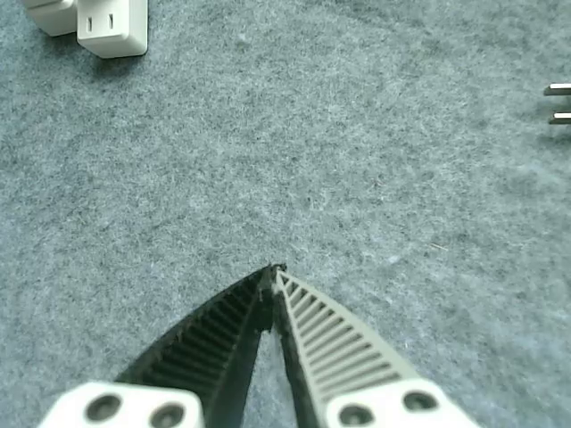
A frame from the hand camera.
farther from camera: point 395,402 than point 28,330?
No
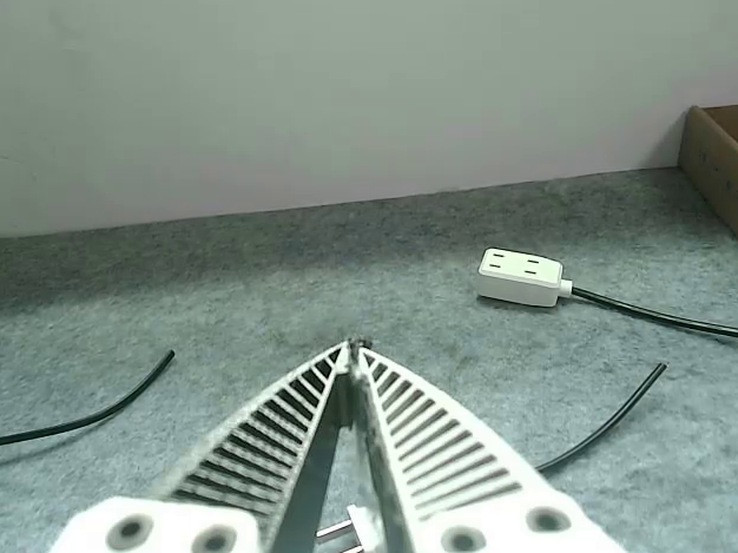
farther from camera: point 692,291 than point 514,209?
No
